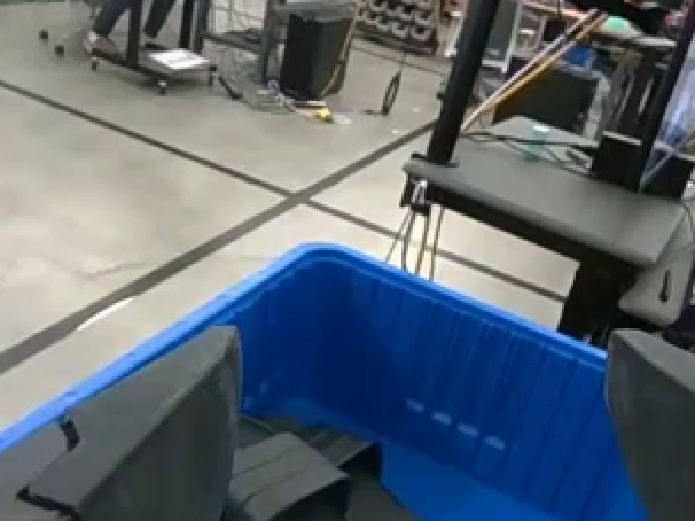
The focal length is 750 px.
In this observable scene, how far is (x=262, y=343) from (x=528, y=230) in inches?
23.64

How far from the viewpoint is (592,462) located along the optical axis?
2.464ft

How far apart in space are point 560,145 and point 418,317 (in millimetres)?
877

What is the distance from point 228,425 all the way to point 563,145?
1541 mm

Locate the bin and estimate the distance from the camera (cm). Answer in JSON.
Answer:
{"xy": [537, 382], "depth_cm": 76.3}

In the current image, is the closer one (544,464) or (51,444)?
(51,444)

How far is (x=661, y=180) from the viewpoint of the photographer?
4.557 feet

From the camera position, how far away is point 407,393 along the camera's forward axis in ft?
2.76

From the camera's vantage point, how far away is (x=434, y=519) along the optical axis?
2.485 ft

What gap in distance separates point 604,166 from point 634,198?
90 mm

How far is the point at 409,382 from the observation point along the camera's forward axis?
836 mm

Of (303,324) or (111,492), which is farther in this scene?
(303,324)

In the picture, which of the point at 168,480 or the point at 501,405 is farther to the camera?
the point at 501,405

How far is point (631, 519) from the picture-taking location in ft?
2.14

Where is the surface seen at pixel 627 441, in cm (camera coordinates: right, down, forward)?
(3.8, 2.4, 10.0)

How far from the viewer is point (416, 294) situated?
800 mm

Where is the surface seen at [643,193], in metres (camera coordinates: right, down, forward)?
(0.556, -0.126, 1.380)

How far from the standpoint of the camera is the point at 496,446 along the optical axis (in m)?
0.81
